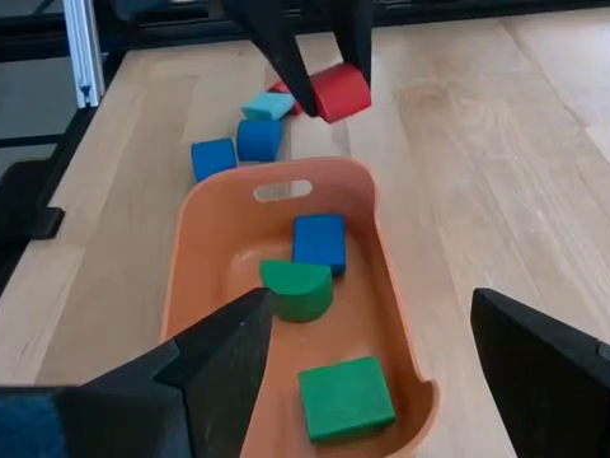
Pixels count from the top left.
Comparing the point at (568, 241) with the point at (188, 164), the nearer to the camera is the point at (568, 241).
The range from the camera to the point at (261, 89) is 39.4 cm.
As for the point at (134, 176) and the point at (412, 47), the farther away is the point at (412, 47).
The camera sees the point at (219, 372) at a depth of 7.3 cm.
